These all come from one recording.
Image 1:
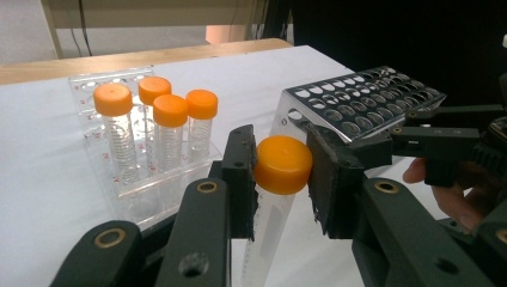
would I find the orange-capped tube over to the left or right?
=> Left
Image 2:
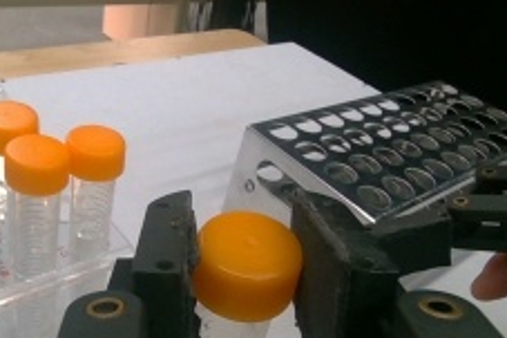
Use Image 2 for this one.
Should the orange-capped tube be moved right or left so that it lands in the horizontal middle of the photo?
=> Right
